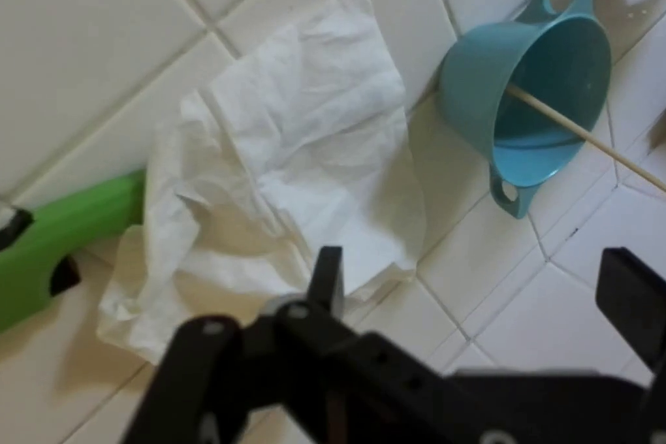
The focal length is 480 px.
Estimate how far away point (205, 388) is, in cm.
8.9
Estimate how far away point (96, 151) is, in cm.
20.5
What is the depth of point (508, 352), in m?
0.454
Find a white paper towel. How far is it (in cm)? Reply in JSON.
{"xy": [280, 178], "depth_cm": 23.9}
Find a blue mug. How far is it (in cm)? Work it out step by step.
Position in the image: (547, 46)
Opposite edges: (474, 28), (593, 127)
Span in pixels = √((593 − 474)² + (127 − 28)²) = 155 px
Actual span ≈ 9.6 cm
Depth = focal length × actual span ÷ span in pixels = 480 × 9.6 ÷ 155 = 29.7 cm
